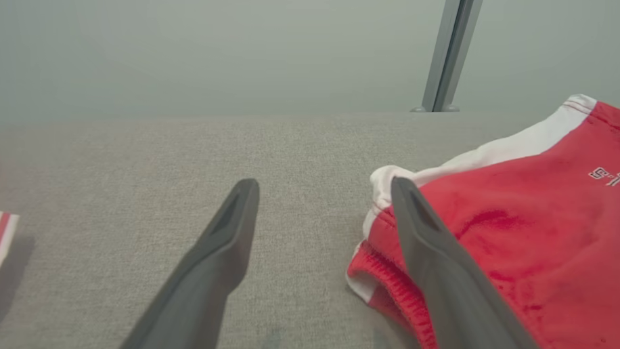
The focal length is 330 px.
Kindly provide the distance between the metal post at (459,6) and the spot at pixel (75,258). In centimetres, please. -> 66.8 centimetres
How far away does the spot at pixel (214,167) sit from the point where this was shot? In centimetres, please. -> 26.8 centimetres.
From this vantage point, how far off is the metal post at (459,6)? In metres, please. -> I'd estimate 0.583 metres.
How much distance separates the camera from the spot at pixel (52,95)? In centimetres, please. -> Looks like 59.0 centimetres.
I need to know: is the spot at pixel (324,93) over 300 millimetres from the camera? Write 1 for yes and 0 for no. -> 1
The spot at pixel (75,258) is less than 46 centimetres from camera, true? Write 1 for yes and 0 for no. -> 1
